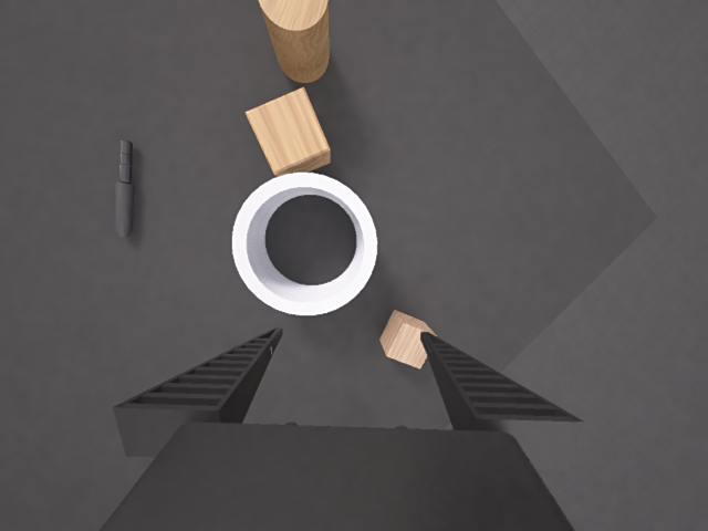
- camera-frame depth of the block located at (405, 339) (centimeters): 20.3
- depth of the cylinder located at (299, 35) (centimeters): 14.4
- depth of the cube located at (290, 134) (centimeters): 16.2
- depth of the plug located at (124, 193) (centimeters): 18.6
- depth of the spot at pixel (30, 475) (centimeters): 22.7
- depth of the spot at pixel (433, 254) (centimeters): 22.6
